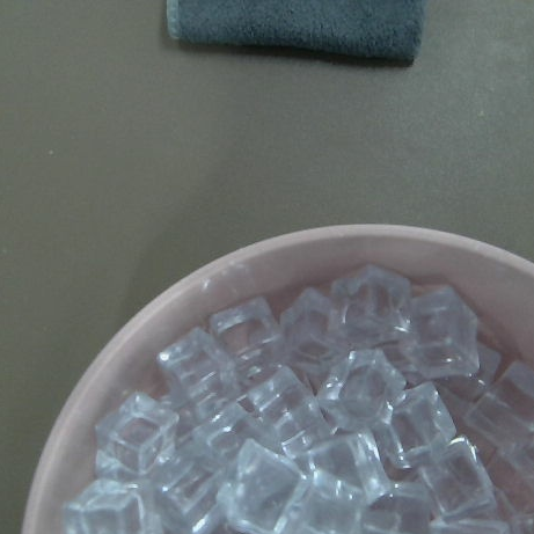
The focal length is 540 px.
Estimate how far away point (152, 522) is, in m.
0.18
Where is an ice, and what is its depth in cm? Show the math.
Location: (111, 520)
Opposite edges: (64, 517), (158, 517)
Apparent size = 158 - 64 = 94 px
Actual size ≈ 3.0 cm
Depth = focal length · actual size / apparent size = 540 · 3.0 / 94 = 17.2 cm
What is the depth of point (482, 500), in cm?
19.2
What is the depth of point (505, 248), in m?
0.25
